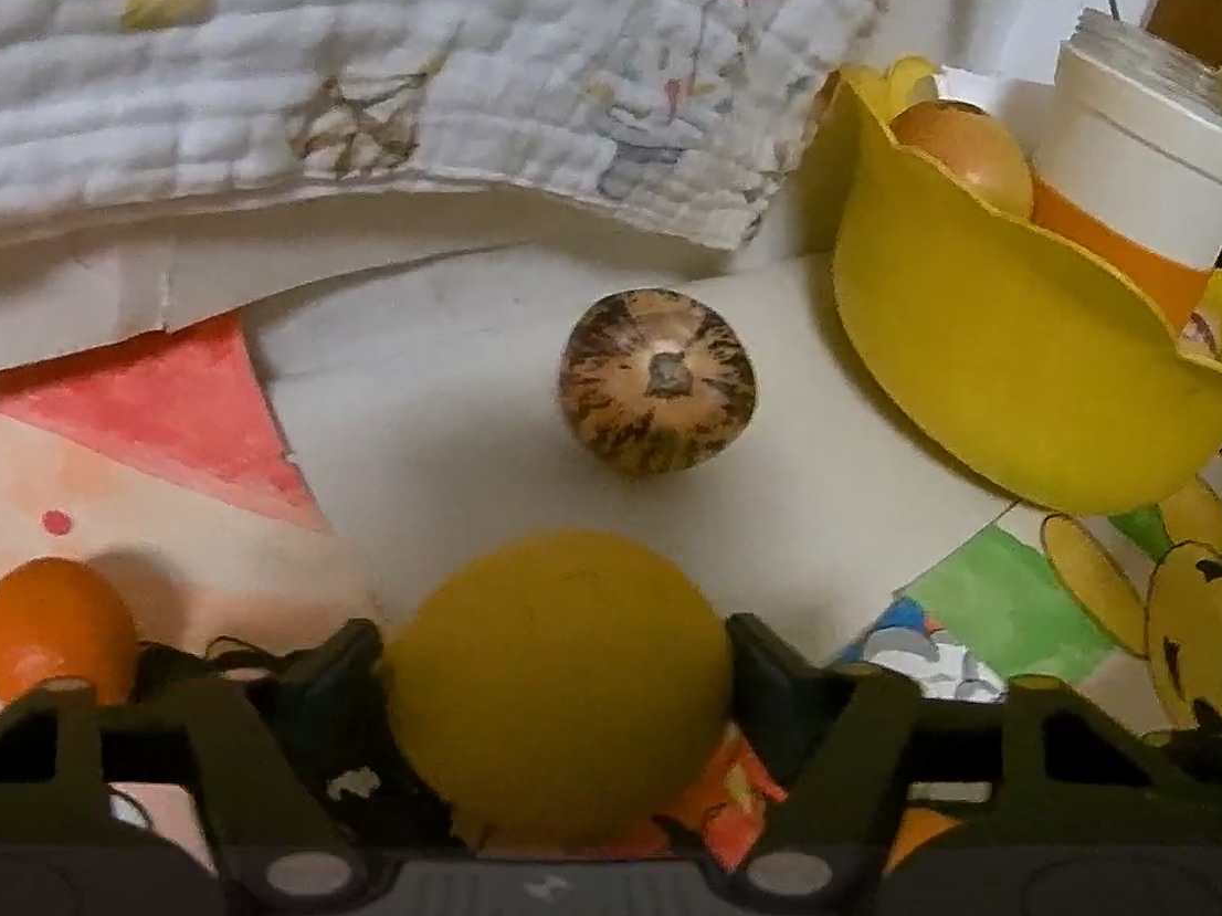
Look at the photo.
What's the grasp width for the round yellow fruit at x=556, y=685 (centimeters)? 5.7 centimeters
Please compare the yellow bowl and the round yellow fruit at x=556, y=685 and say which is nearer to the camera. The round yellow fruit
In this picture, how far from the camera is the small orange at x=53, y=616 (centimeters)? 12.6 centimeters
